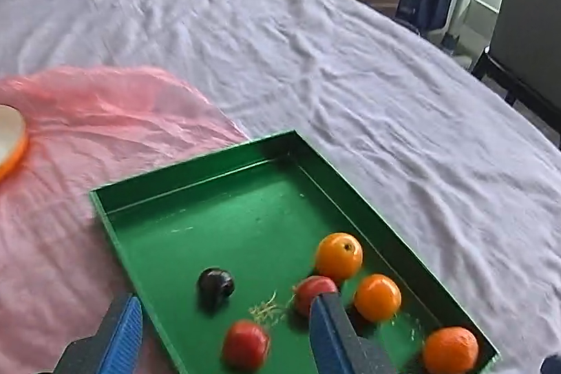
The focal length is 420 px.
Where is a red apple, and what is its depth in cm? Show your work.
Location: (244, 352)
Endpoints: (224, 339), (267, 353)
Size in the image = sqrt((267 - 224)**2 + (353 - 339)**2) = 45 px
Real size ~ 3.1 cm
Distance from the camera = focal length * real size / size in the image = 420 * 3.1 / 45 = 28.9 cm
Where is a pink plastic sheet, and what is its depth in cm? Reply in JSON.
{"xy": [11, 275], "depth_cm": 32.1}
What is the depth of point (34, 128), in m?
0.47
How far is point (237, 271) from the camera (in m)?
0.34
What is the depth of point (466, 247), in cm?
36.4
